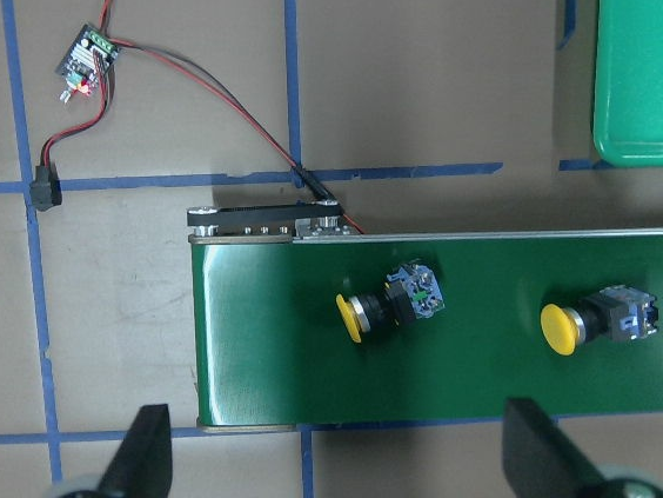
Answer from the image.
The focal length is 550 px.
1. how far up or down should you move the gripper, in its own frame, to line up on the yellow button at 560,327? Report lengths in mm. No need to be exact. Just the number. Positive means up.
-57
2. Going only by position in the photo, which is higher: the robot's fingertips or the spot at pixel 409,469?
the robot's fingertips
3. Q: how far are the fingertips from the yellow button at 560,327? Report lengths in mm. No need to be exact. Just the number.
327
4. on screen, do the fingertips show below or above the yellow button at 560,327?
below
